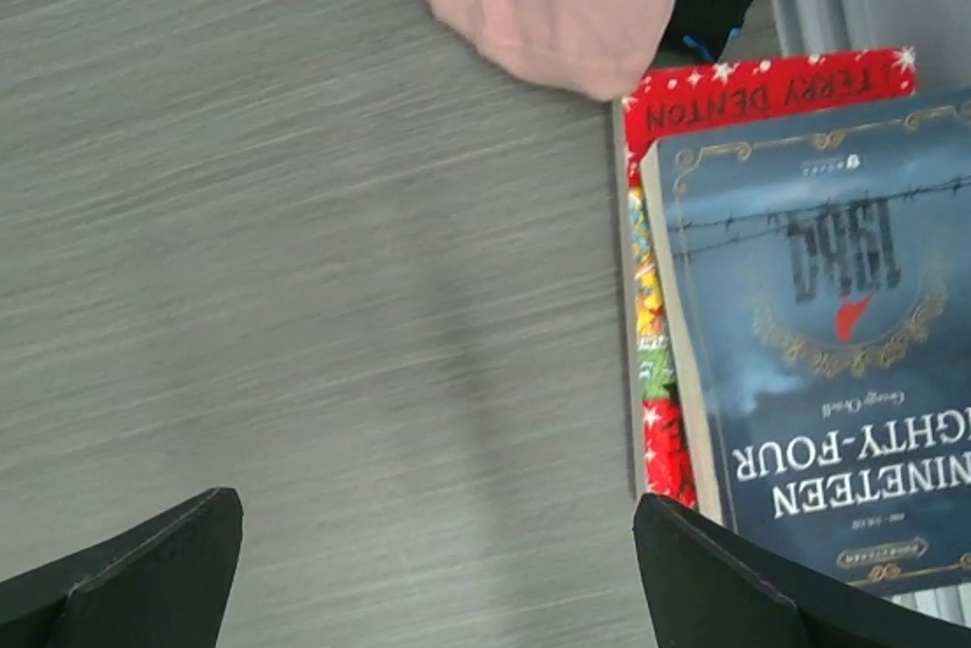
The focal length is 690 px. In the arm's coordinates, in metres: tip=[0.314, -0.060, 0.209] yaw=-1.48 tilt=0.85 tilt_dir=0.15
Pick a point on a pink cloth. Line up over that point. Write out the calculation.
Pink cloth: pixel (594, 48)
Going straight down, the gripper lands at: (467, 446)
Gap right in the picture ≈ 0.055 m
Gap up in the picture ≈ 0.175 m
Picture right, in the arm's axes = (cos(yaw), sin(yaw)) = (cos(-1.48), sin(-1.48)) = (0.091, -0.996)
Picture up, in the arm's axes = (-sin(yaw), cos(yaw)) = (0.996, 0.091)
Move = gap right × picture right + gap up × picture up = 0.055 × (0.091, -0.996) + 0.175 × (0.996, 0.091) = (0.179, -0.039) m
Goal = tip + move = (0.314, -0.060) + (0.179, -0.039) = (0.493, -0.099) m
Distance to move = √(0.179² + (-0.039)²) = 0.183 m
Lined up before moving (within 0.02 m)? 0.183 ≥ 0.02, so no
